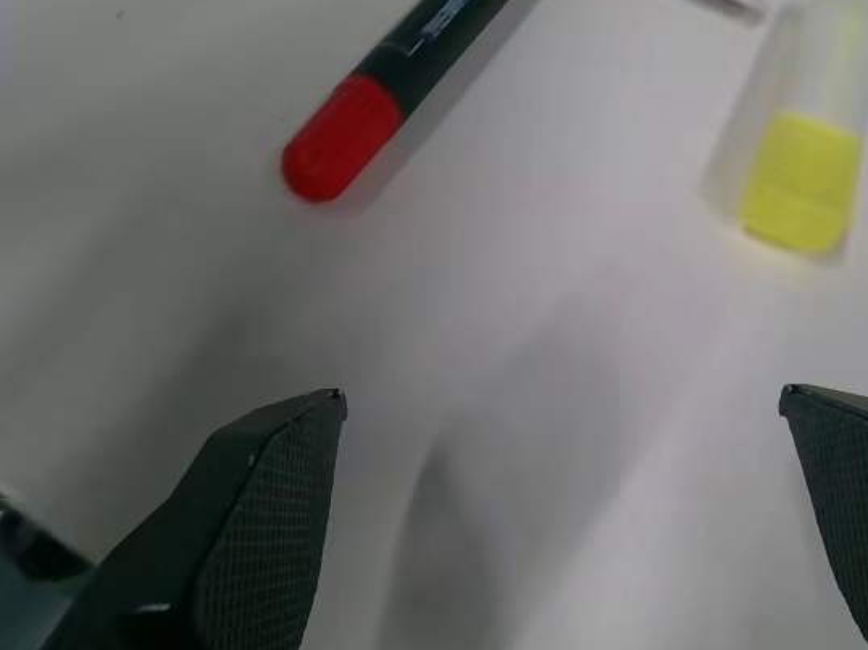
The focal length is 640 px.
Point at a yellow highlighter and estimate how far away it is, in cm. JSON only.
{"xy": [797, 207], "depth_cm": 15.3}
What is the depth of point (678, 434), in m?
0.139
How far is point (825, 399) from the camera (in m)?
0.092
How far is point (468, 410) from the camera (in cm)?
13.6
